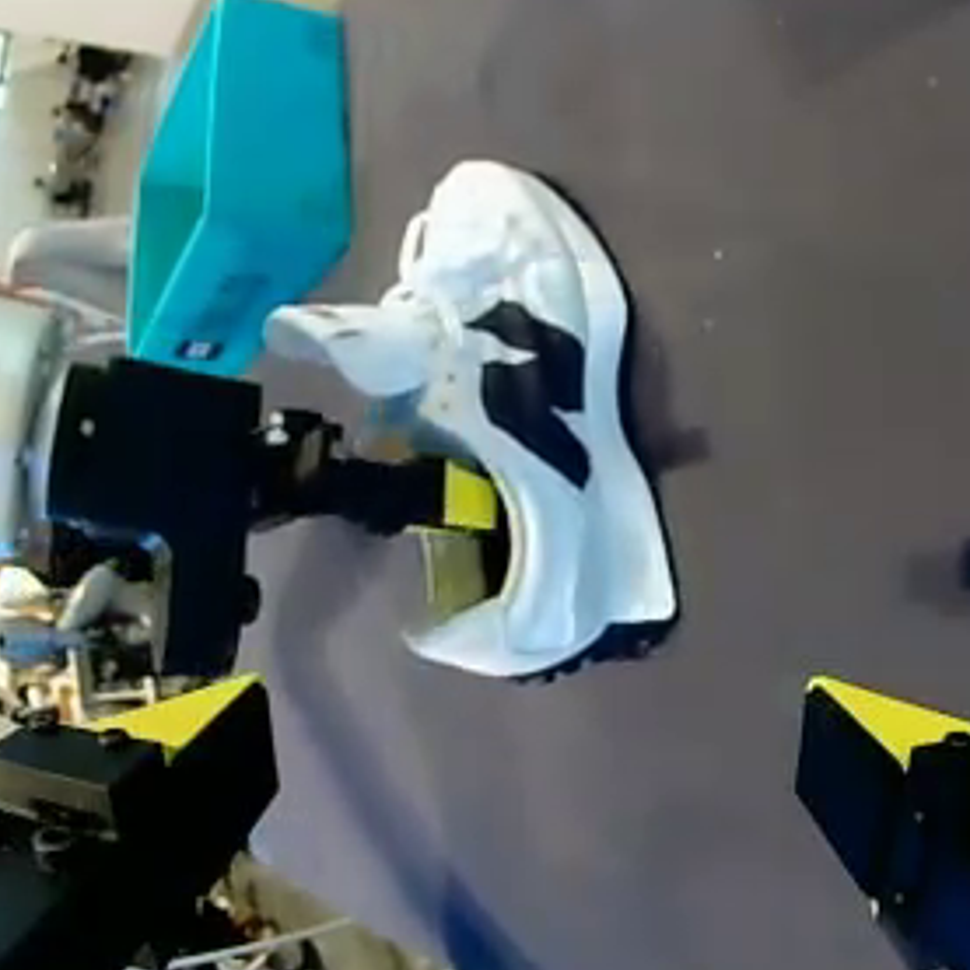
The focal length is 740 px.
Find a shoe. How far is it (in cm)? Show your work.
Position in the image: (502, 323)
Endpoints: (407, 234), (597, 639)
Apparent span = √((597 − 407)² + (639 − 234)²) = 447 px
Real span ≈ 22.4 cm
Depth = focal length × real span ÷ apparent span = 740 × 22.4 ÷ 447 = 37.1 cm
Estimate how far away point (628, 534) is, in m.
0.349
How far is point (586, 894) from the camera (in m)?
0.386
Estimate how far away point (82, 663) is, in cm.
407.4
